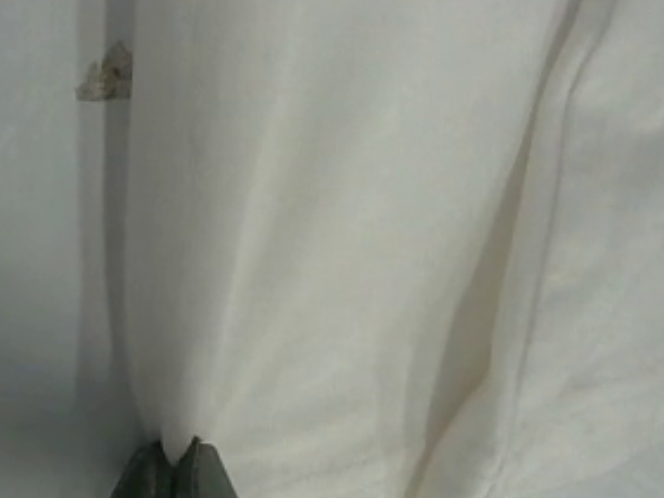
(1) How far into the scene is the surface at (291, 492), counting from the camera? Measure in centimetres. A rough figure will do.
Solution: 17 centimetres.
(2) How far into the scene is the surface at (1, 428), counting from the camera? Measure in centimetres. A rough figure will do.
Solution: 12 centimetres.
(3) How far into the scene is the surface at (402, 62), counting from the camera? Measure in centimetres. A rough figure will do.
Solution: 15 centimetres.
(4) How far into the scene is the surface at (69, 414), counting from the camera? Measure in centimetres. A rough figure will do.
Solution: 13 centimetres.
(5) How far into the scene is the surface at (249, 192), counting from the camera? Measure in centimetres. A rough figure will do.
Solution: 13 centimetres.
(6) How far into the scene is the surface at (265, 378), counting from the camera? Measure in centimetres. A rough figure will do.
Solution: 15 centimetres.
